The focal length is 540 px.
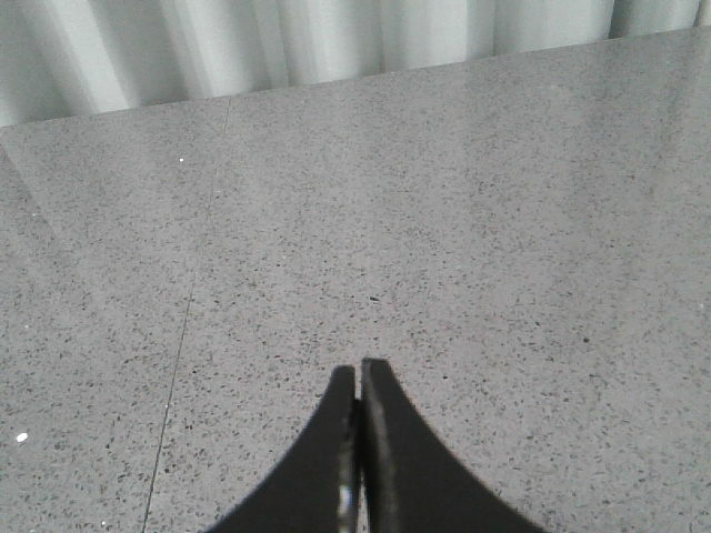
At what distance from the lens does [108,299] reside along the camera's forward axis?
0.385 metres

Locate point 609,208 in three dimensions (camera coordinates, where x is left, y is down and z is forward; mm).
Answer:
(-184, -35, 404)

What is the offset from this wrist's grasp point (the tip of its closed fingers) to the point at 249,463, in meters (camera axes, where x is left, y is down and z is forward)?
(0.056, 0.073, 0.157)

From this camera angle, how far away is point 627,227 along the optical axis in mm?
385

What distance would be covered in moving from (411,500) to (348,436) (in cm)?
1.9

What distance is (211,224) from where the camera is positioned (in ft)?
1.453

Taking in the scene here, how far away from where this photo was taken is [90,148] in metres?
0.576

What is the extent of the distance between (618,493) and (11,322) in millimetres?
382

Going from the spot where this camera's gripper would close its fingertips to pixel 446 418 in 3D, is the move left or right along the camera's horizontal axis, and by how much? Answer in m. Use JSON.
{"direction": "right", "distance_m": 0.044}

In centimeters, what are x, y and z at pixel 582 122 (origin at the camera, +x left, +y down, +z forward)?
(-20.7, -12.3, 50.9)

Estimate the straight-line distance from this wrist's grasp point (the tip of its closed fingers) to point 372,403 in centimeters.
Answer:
2.4

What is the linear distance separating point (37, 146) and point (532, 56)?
22.31 inches

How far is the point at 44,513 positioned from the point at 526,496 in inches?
9.02

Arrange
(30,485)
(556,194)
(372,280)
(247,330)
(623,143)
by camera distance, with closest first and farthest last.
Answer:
1. (30,485)
2. (247,330)
3. (372,280)
4. (556,194)
5. (623,143)

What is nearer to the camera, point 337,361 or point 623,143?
point 337,361

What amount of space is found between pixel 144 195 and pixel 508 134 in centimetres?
33.6

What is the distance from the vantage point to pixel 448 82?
0.611 metres

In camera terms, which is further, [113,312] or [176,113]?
[176,113]

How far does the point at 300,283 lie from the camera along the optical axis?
376mm

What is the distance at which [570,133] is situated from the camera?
49.5 cm

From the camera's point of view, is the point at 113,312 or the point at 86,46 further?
the point at 86,46

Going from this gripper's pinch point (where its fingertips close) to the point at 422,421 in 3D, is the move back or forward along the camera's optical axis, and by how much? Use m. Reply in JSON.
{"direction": "back", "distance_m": 0.028}

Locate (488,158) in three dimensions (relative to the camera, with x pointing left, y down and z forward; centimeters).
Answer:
(-11.3, -8.5, 47.8)

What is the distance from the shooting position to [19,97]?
2.004ft

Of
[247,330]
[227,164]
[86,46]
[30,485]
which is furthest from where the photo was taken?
[86,46]

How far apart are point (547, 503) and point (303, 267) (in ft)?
0.709

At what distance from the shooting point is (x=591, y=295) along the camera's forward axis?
338 mm
